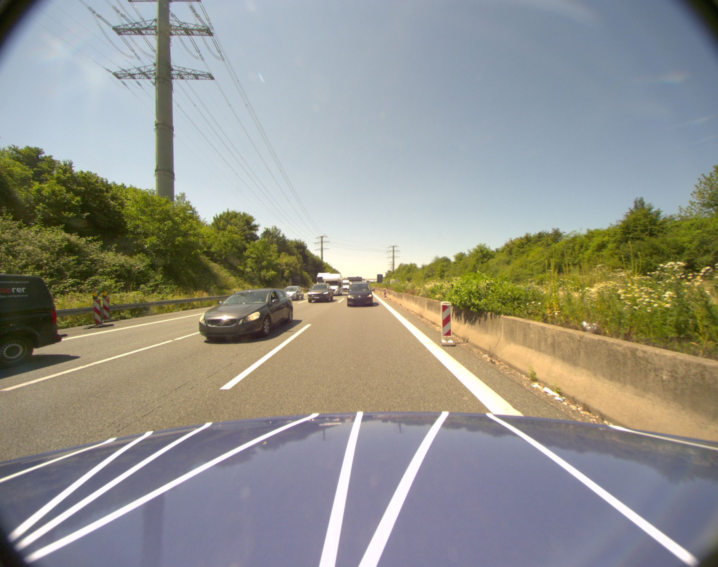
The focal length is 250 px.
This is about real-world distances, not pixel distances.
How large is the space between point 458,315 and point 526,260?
4032 cm

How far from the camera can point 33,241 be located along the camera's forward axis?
14.1 meters

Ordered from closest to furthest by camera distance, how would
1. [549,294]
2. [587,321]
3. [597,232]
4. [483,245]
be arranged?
1. [587,321]
2. [549,294]
3. [597,232]
4. [483,245]

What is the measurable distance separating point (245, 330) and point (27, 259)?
1560cm

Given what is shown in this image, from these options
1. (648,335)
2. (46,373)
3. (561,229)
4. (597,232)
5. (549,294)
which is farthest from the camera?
(561,229)

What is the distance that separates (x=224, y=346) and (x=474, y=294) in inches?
266

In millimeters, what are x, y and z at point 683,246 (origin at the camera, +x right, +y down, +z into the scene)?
(26470, -3271, 20657)

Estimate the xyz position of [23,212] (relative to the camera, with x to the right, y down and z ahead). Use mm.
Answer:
(-21389, -4690, 15985)

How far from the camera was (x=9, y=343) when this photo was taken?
16.9ft

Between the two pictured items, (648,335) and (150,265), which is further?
(150,265)

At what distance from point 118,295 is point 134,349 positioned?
11.8 meters

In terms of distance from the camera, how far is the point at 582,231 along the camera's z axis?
1395 inches

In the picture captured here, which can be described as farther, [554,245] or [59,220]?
[554,245]

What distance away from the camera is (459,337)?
6.33 metres

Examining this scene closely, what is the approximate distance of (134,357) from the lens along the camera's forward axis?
6.24 meters

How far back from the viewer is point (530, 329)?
4475mm

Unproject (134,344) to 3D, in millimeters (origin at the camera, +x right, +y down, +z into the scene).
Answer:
(-6872, 1782, 7675)

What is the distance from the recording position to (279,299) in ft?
31.0

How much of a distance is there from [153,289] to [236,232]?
24115mm

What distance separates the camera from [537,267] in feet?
121

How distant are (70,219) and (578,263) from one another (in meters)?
50.3

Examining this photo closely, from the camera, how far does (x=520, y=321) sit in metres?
4.83

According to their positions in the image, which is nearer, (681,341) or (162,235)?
(681,341)
